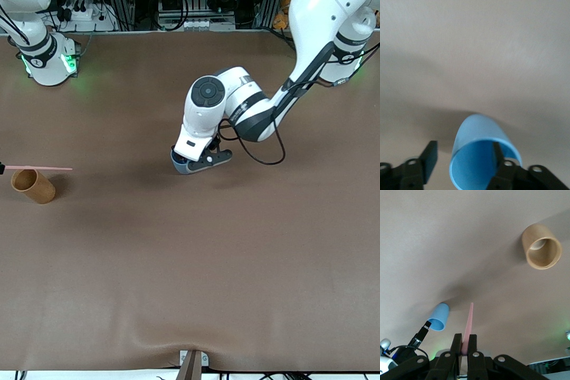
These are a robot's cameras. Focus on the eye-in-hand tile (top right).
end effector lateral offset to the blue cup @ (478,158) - Right by 18 millimeters
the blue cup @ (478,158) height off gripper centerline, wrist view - Down by 39 millimeters
